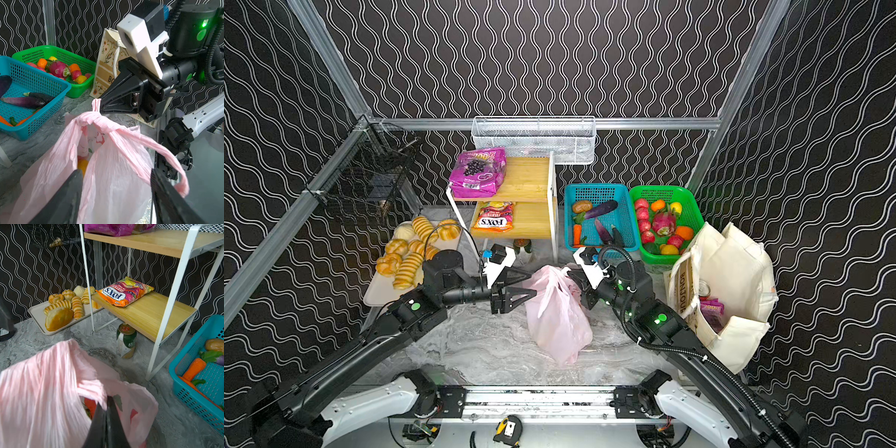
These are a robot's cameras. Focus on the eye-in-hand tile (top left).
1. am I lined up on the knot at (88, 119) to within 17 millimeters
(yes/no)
no
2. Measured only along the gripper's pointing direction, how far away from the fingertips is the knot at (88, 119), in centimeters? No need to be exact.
6 centimeters
